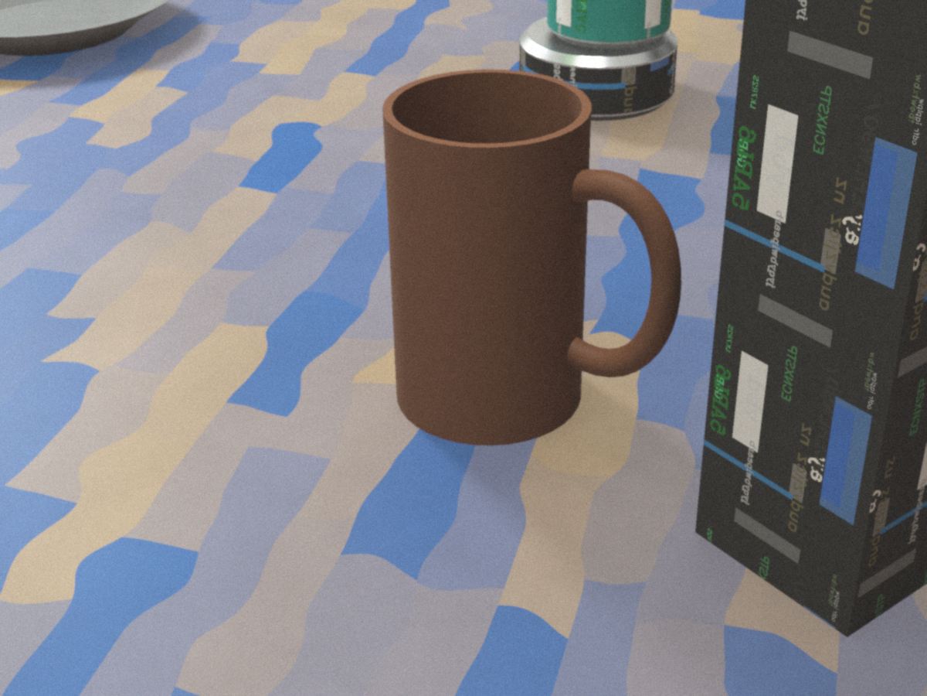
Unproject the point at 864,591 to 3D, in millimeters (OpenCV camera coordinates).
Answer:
(112, 68, 383)

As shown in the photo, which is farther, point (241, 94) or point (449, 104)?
point (241, 94)

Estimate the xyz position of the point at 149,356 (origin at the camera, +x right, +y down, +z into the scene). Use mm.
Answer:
(-121, 3, 525)

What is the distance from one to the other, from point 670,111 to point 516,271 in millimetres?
323

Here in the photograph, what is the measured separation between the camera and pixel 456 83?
1.540 feet

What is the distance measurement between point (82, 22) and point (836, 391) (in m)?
0.64

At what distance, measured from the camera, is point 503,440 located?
471 mm

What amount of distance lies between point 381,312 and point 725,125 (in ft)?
0.84

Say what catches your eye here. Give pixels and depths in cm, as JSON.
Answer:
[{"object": "mug", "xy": [504, 254], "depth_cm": 43.4}]

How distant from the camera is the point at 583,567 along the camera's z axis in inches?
16.43

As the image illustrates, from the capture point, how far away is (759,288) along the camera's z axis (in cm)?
37.0

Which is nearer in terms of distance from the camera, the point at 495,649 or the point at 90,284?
the point at 495,649

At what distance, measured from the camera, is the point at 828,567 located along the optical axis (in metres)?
0.39

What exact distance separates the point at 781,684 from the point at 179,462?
21.3 centimetres

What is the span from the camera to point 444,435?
475mm

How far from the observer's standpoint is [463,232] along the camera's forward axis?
0.43 m

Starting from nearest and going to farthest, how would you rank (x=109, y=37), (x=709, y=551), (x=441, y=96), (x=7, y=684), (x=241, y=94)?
(x=7, y=684) → (x=709, y=551) → (x=441, y=96) → (x=241, y=94) → (x=109, y=37)

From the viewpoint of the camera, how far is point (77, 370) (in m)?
0.52
